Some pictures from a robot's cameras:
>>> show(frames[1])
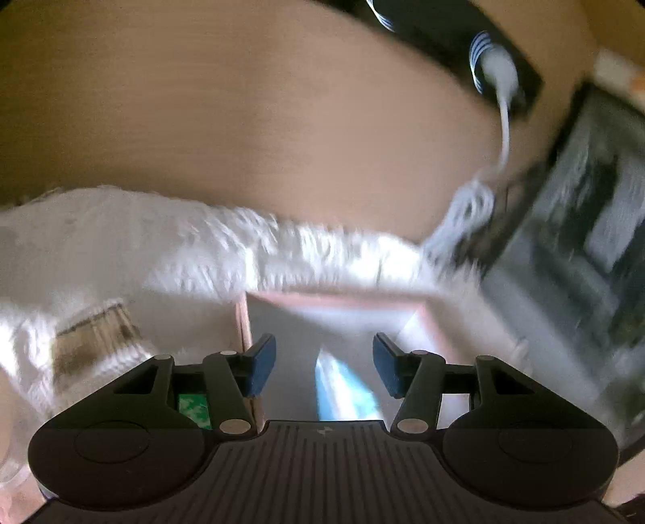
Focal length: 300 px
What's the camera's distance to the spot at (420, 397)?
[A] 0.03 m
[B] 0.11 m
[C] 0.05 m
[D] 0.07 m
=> D
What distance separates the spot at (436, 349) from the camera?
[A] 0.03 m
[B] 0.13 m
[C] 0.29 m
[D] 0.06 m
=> C
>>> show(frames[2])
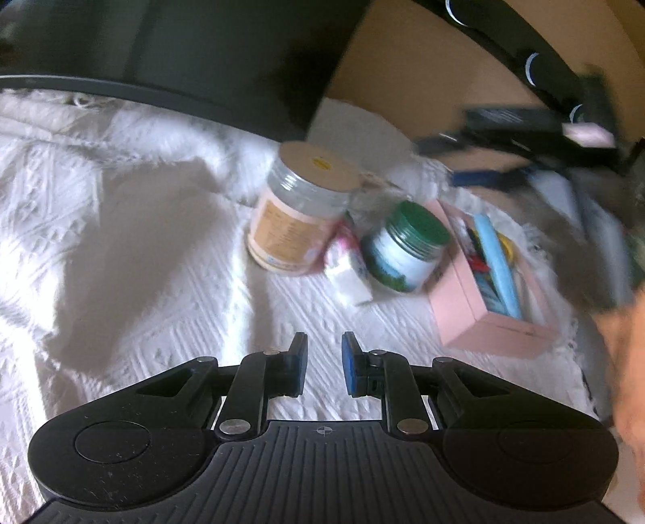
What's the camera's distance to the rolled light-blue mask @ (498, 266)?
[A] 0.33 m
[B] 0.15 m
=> A
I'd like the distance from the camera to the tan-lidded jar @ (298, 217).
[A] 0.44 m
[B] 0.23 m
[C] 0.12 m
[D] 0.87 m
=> B
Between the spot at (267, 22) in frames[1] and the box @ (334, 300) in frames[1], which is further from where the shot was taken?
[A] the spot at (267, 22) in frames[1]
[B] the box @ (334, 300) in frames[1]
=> B
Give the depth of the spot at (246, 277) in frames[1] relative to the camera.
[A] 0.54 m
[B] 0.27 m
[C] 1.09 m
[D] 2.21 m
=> B
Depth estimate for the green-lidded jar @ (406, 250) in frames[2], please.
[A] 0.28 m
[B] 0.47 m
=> A
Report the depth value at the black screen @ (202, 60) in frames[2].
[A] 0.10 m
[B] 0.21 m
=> B
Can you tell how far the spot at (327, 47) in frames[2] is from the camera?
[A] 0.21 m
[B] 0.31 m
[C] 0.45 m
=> A
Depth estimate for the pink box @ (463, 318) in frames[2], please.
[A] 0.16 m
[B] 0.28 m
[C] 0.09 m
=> B
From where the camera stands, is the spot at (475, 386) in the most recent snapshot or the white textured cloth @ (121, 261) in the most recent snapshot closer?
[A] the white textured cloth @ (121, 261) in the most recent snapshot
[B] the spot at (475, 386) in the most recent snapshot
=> B
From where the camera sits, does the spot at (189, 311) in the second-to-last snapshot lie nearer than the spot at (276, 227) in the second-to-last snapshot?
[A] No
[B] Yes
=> B
